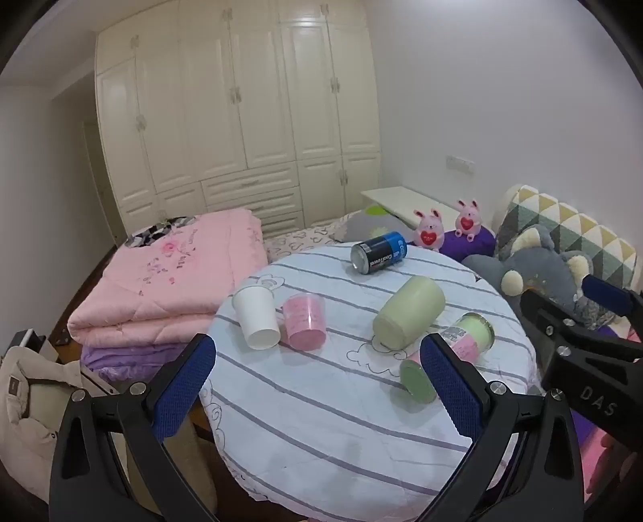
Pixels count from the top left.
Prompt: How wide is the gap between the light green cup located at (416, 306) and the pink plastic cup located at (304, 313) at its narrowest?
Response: 3 inches

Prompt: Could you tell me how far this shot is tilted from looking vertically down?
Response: 59°

